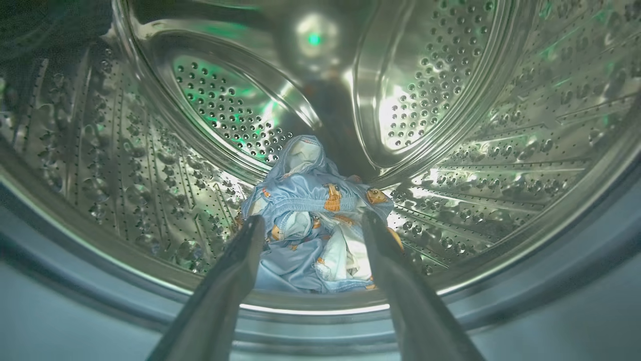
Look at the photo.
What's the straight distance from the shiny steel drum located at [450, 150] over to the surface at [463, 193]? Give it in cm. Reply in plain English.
Looks like 7.4 cm.
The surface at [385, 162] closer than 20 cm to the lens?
no
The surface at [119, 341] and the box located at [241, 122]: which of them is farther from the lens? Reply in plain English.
This photo doesn't show any box.
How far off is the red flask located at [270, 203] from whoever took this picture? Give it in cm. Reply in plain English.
I don't see a red flask.
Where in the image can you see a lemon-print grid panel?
I can't see the lemon-print grid panel here.
